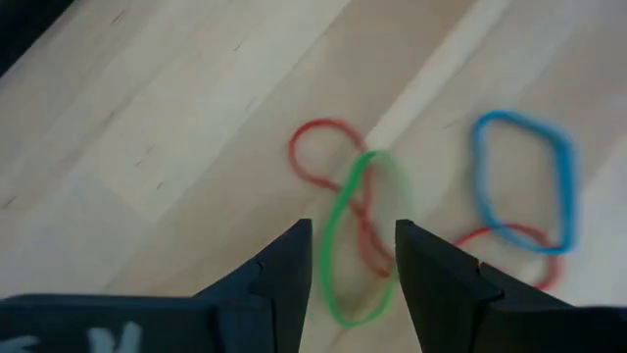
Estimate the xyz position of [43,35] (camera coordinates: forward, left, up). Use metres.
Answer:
(0.149, 0.129, 0.068)

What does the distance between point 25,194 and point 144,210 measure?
54mm

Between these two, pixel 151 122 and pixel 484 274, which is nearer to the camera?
pixel 484 274

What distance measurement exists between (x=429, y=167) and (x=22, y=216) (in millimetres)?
188

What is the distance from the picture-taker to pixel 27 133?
0.14 m

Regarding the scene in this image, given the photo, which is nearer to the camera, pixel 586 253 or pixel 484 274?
pixel 484 274

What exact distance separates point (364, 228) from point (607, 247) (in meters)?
0.12

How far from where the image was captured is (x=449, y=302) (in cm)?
7.0

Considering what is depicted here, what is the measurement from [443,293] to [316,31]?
131mm

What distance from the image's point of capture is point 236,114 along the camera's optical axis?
14.9 cm

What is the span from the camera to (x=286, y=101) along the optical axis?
0.494 ft

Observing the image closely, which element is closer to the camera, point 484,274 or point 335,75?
point 484,274

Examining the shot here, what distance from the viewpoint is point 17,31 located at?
143mm

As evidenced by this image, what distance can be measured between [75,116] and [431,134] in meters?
0.17

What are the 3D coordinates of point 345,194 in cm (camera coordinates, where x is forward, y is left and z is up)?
(14.8, -1.4, -0.7)

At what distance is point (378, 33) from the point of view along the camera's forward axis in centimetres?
15.5

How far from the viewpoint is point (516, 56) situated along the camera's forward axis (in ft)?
0.52

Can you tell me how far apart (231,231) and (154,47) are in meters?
0.10

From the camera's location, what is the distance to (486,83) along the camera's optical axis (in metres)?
0.15

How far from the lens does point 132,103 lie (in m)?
0.15

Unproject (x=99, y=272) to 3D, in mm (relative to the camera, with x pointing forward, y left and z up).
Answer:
(141, 97, -41)
